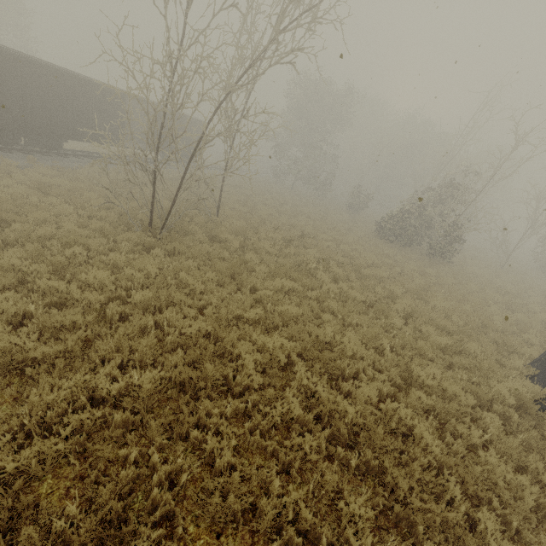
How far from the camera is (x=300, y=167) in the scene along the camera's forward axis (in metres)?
32.2

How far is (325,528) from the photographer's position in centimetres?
341

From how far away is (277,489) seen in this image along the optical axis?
3.73m

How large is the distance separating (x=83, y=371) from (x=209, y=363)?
6.47 ft

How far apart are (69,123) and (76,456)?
20260 mm

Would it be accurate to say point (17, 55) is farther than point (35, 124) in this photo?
No

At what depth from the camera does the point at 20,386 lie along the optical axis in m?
4.37

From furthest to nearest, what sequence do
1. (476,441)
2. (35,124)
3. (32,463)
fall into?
(35,124) → (476,441) → (32,463)

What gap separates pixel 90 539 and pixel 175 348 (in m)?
3.35

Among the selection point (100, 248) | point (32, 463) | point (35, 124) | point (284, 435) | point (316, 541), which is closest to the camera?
point (32, 463)

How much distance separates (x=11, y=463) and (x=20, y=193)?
12.1m

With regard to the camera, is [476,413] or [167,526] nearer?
[167,526]

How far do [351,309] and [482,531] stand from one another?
18.0ft

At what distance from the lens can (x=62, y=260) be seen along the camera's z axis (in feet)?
23.7

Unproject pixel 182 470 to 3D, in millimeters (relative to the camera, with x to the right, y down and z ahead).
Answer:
(-1271, 2789, 3855)

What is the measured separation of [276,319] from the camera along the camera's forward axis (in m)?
7.45

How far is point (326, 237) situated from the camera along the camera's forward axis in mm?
16875

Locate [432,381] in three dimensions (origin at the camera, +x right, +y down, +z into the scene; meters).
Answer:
(3.71, 2.54, 6.37)

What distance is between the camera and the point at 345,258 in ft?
45.8

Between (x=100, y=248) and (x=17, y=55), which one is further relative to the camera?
(x=17, y=55)
